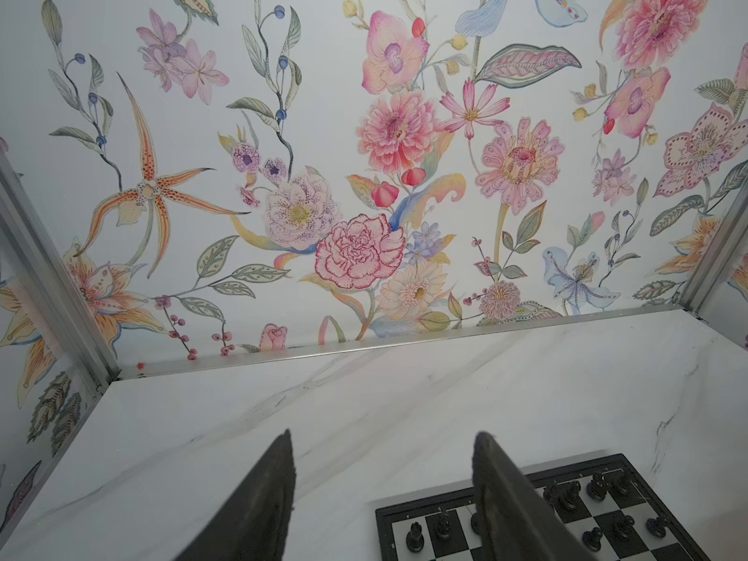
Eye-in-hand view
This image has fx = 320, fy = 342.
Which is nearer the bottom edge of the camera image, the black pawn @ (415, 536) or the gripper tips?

the black pawn @ (415, 536)

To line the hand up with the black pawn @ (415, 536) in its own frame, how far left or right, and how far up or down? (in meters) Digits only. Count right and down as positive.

[0.032, 0.266]

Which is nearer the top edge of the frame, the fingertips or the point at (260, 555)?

the fingertips

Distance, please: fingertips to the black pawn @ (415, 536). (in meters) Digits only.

0.288

